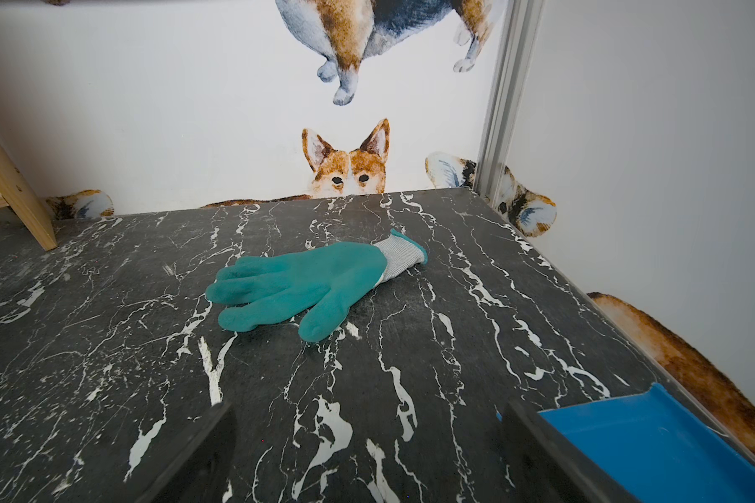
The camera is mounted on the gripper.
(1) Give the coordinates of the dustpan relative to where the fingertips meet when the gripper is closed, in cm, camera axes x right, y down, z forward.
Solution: (18.6, 6.5, 8.6)
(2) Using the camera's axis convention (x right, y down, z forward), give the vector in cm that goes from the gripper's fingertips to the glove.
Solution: (-6.1, -2.4, 19.0)
